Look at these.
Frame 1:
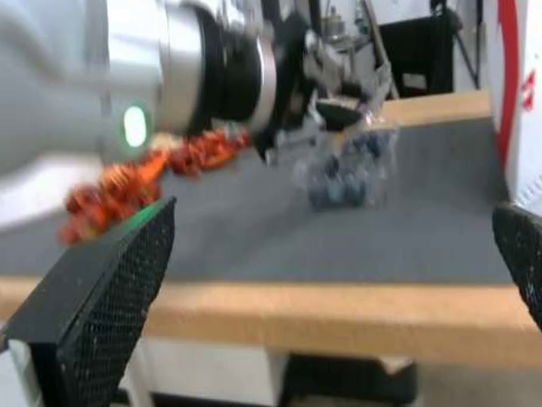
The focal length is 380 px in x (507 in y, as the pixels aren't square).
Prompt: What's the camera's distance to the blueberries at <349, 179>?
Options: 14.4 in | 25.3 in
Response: 14.4 in

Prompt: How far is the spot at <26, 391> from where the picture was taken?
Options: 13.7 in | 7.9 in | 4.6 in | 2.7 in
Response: 2.7 in

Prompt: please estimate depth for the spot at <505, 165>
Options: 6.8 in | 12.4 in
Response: 12.4 in

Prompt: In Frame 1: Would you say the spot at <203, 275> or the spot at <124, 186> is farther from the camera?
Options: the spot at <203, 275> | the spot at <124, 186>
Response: the spot at <124, 186>

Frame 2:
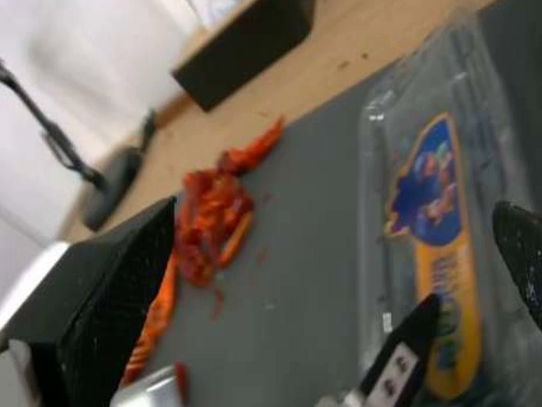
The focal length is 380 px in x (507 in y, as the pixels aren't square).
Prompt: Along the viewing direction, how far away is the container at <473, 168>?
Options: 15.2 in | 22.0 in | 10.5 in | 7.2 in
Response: 10.5 in

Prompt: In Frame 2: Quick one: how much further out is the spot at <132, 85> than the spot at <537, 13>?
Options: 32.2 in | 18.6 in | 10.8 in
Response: 18.6 in

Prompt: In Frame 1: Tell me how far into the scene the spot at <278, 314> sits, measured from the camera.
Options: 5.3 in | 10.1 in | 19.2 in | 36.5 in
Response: 10.1 in

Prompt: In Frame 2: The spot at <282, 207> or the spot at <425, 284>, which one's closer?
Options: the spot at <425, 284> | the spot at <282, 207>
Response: the spot at <425, 284>

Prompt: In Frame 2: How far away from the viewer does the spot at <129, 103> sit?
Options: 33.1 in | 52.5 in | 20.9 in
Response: 33.1 in

